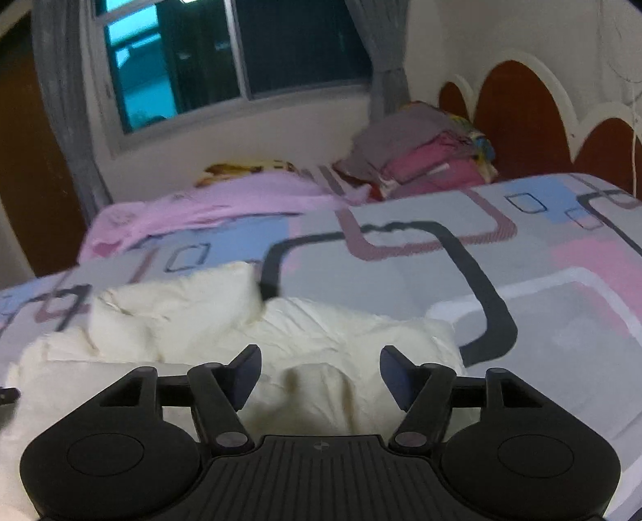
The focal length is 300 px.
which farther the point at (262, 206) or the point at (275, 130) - the point at (275, 130)
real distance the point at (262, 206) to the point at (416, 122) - 3.2 ft
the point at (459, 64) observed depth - 4.3 ft
